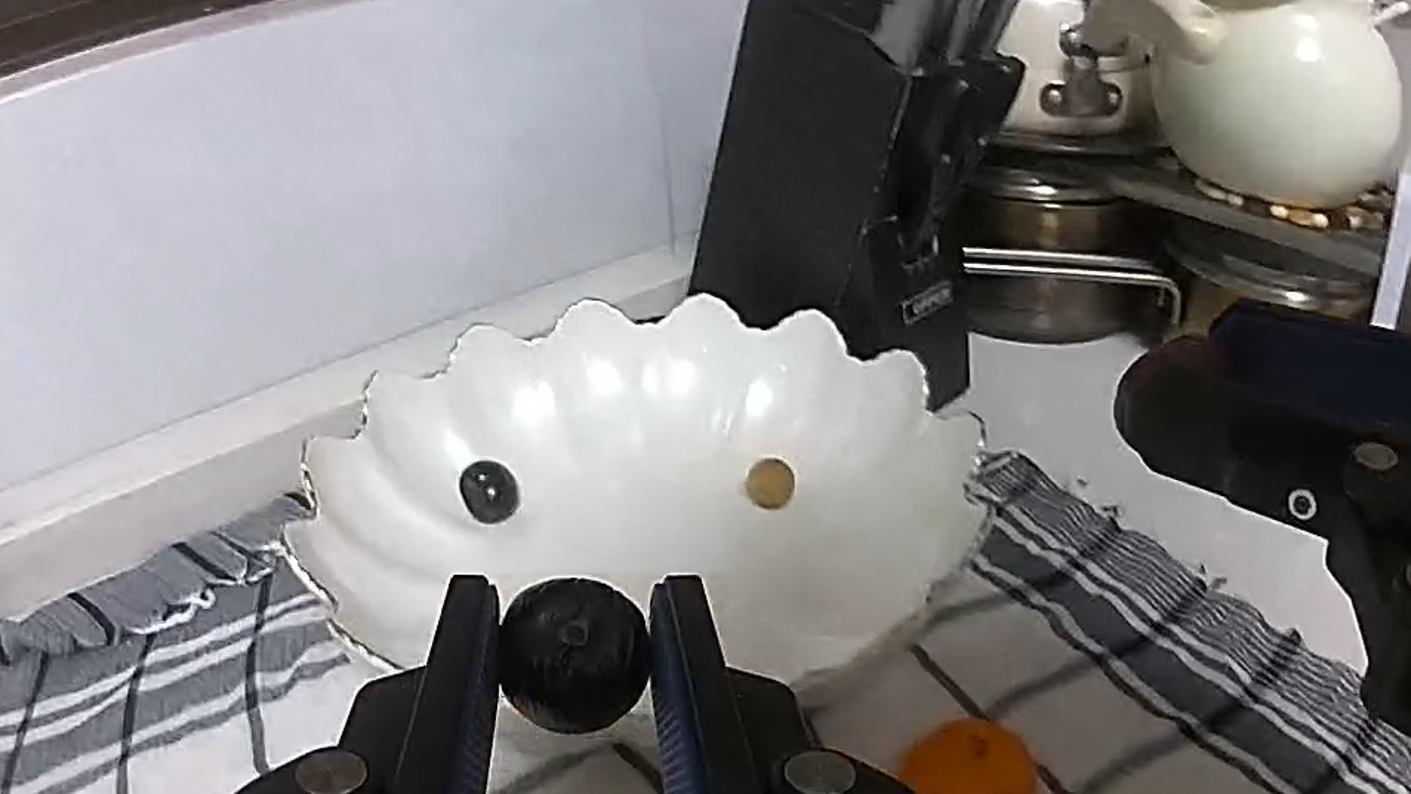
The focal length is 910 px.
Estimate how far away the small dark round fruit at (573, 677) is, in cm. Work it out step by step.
Real size ≈ 2.1 cm
Opposite edges: (573, 579), (573, 734)
Size in pixels = 734 − 579 = 155 px
Depth = focal length × real size ÷ size in pixels = 910 × 2.1 ÷ 155 = 12.3 cm
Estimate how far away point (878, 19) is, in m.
0.373
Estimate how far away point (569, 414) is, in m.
0.474
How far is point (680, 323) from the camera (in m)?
0.485
